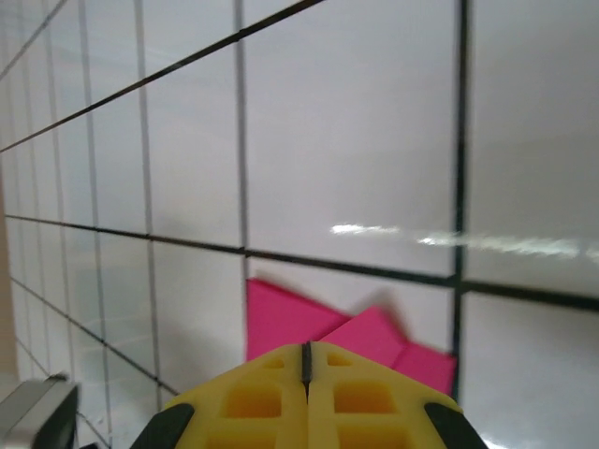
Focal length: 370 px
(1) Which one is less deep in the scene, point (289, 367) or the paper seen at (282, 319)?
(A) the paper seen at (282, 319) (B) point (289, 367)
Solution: (B)
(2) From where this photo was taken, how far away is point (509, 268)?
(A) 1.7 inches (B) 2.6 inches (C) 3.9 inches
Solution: (C)
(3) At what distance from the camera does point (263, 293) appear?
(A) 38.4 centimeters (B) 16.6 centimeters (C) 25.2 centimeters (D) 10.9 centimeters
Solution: (B)
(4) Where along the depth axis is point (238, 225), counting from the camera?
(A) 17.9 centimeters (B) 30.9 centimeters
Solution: (A)
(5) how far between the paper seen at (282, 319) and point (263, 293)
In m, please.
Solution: 0.015 meters
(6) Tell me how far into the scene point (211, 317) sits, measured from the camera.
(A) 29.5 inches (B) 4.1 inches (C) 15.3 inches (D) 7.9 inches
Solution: (D)
